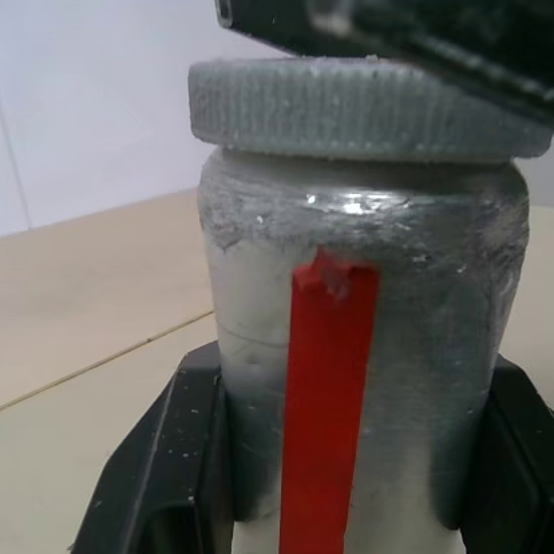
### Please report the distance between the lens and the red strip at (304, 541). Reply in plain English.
The distance from the camera to the red strip at (304, 541) is 7.0 cm.

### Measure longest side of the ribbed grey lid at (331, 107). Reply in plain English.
Measured along its longest side, the ribbed grey lid at (331, 107) is about 3.5 cm.

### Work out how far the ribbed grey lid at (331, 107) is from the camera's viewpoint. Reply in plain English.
The image puts the ribbed grey lid at (331, 107) at a depth of 5.4 cm.

